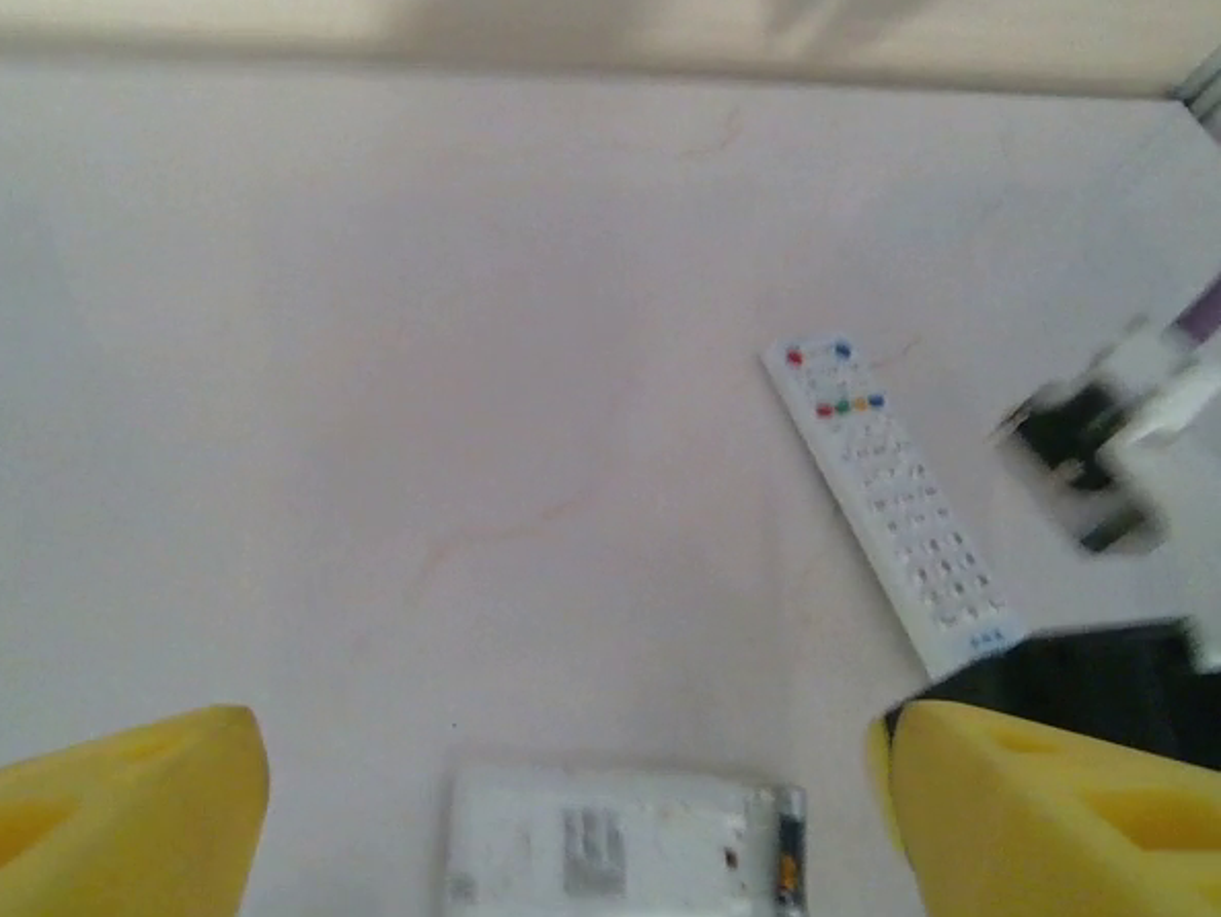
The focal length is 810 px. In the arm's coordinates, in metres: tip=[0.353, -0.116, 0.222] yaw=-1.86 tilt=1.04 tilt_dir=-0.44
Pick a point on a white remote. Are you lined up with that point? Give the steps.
White remote: at (954, 613)
Where the gripper would land if lowered vertically: (422, 884)
Error right in the picture ~ 0.210 m
Error up in the picture ~ 0.100 m
Picture right, in the arm's axes = (cos(yaw), sin(yaw)) = (cos(-1.86), sin(-1.86)) = (-0.285, -0.958)
Picture up, in the arm's axes = (-sin(yaw), cos(yaw)) = (0.958, -0.285)
Move = error right * picture right + error up * picture up = 0.210 * (-0.285, -0.958) + 0.100 * (0.958, -0.285) = (0.036, -0.230) m
Target = tip + move = (0.353, -0.116) + (0.036, -0.230) = (0.389, -0.346) m
Length of the move = sqrt(0.036**2 + (-0.230)**2) = 0.233 m
Lined up (within 0.02 m)? 0.233 >= 0.02, so no
